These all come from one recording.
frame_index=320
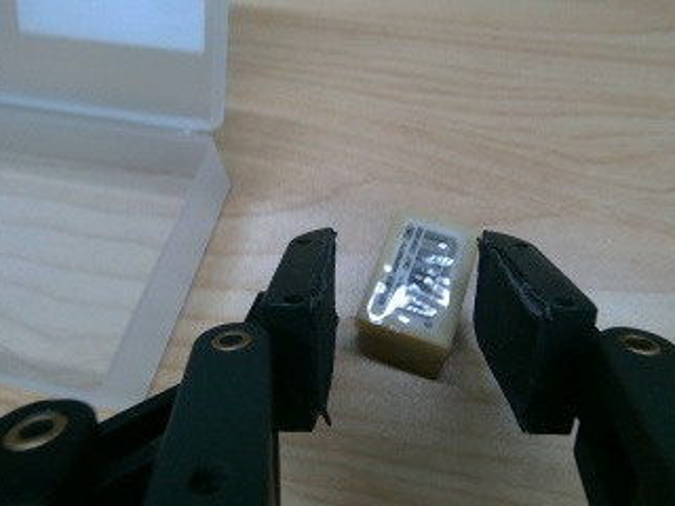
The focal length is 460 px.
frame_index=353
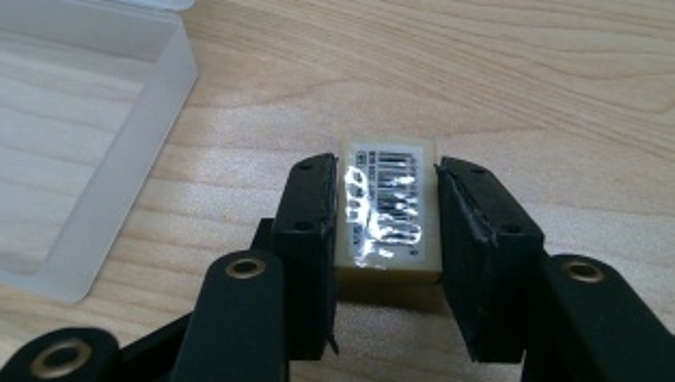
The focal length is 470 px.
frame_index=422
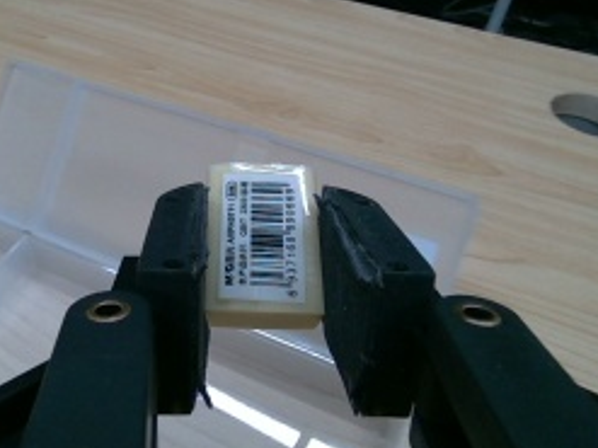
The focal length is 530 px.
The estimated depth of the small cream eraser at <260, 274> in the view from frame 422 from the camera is 96 millimetres.
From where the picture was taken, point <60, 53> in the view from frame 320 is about 135 millimetres away.
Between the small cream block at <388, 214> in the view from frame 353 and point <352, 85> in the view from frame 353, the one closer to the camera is the small cream block at <388, 214> in the view from frame 353.
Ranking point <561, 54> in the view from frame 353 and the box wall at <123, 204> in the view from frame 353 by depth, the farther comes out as point <561, 54> in the view from frame 353.
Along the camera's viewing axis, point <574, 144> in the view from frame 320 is 139 millimetres out.
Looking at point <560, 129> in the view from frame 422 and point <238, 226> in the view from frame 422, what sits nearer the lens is point <238, 226> in the view from frame 422.
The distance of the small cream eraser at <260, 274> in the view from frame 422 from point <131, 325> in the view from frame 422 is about 33 millimetres.
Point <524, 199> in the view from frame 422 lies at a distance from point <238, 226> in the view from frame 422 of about 237 millimetres.
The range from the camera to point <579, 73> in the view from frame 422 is 401 millimetres.
